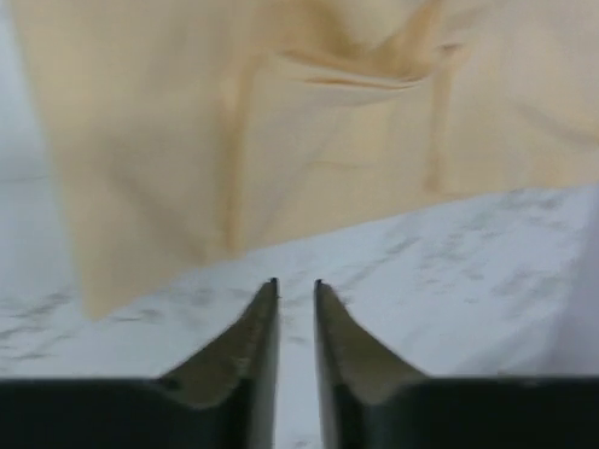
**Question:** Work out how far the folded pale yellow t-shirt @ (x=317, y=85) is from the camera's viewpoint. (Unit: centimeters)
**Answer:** Close to 25.0 cm.

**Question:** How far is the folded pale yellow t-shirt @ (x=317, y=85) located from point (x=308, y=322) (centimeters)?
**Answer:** approx 16.0 cm

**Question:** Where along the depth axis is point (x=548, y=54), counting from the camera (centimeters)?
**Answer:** I'd say 35.3 cm.

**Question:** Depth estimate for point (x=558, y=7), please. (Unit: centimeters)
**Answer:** About 34.0 cm from the camera.

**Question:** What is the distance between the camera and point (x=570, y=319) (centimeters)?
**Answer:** Maybe 51.9 cm.

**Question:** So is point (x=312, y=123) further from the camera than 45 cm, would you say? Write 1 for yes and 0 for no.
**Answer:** 0

